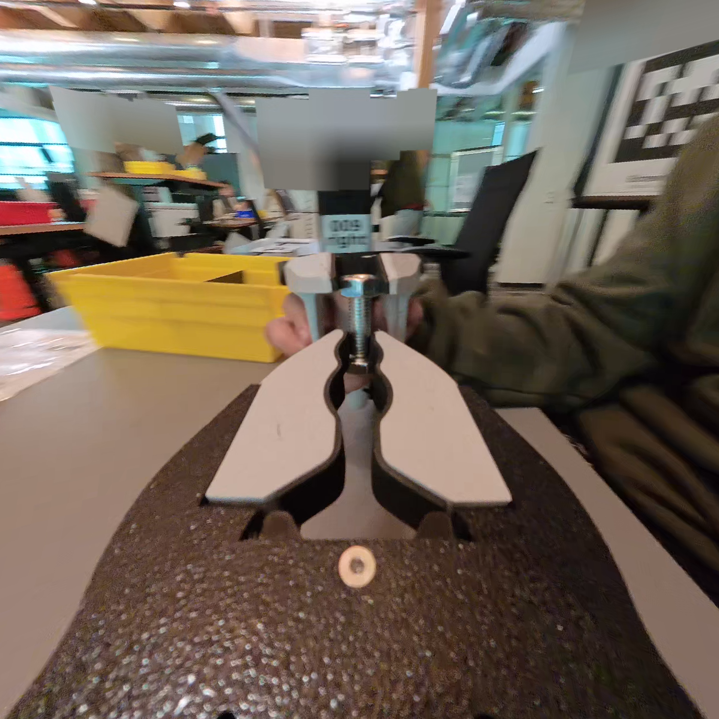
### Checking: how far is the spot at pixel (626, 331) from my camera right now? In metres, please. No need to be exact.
From where the picture was taken, the spot at pixel (626, 331) is about 0.31 m away.

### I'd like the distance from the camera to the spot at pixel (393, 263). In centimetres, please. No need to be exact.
The range from the camera to the spot at pixel (393, 263) is 13 cm.

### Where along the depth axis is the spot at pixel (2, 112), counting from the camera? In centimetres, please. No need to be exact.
The camera is separated from the spot at pixel (2, 112) by 490 cm.

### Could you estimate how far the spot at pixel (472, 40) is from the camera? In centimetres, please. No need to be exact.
From where the picture was taken, the spot at pixel (472, 40) is about 319 cm away.

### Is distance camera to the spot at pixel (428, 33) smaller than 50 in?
No.

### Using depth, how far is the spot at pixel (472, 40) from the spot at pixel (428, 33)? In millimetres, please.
The 3D distance between the spot at pixel (472, 40) and the spot at pixel (428, 33) comes to 534 mm.

